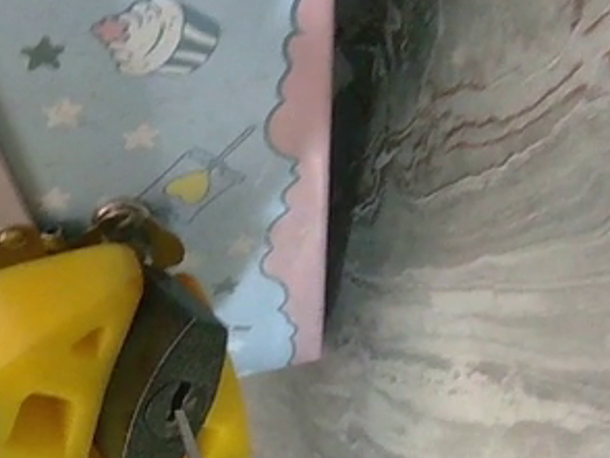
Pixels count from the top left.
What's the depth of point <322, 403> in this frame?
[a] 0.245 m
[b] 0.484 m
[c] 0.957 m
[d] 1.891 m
[a] 0.245 m

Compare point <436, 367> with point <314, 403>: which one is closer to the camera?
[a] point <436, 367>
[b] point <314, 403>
[a] point <436, 367>

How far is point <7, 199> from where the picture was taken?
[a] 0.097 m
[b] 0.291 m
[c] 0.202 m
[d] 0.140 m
[d] 0.140 m

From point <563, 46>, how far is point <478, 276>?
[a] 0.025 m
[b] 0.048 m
[b] 0.048 m

